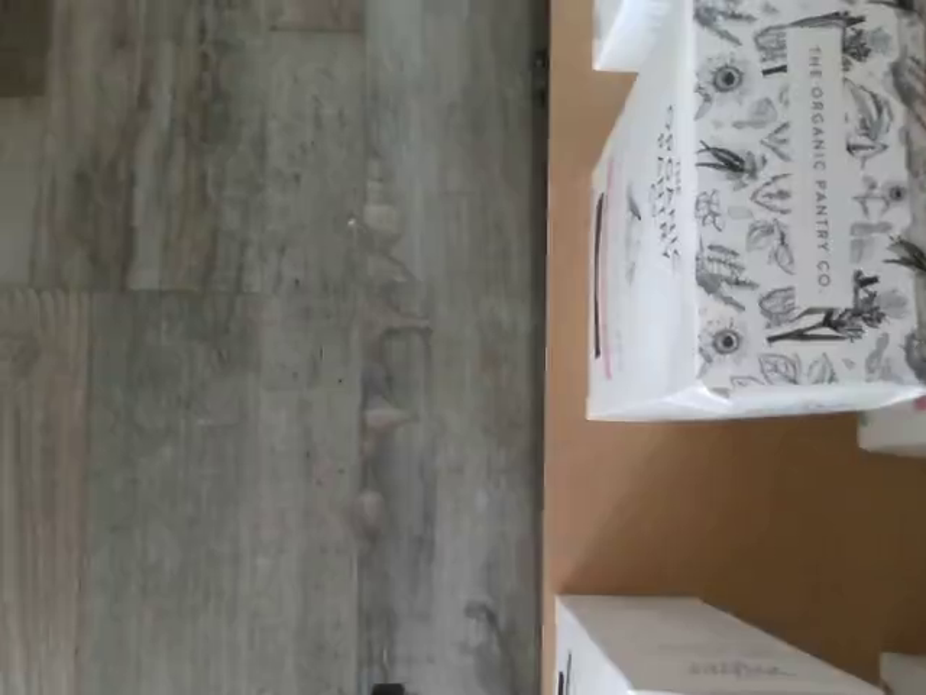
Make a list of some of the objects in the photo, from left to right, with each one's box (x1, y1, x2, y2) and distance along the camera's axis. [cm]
- brown cardboard box: [544, 0, 926, 694], 39.9 cm
- white box: [554, 597, 881, 695], 27.3 cm
- white box: [587, 0, 926, 420], 22.9 cm

